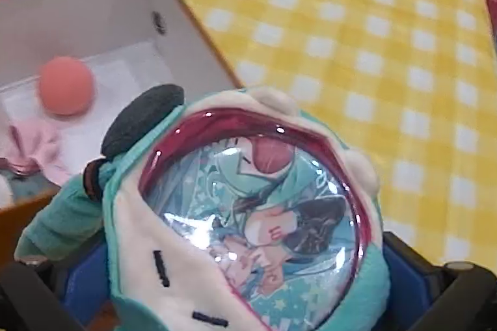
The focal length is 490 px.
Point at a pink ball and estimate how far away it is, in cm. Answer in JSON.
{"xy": [66, 86], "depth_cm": 39.6}
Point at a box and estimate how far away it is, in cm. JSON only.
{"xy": [186, 20], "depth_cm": 35.8}
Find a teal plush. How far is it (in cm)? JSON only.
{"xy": [250, 238], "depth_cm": 13.0}
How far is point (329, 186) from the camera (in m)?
0.136
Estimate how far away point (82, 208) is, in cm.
14.8
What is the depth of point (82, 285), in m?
0.103
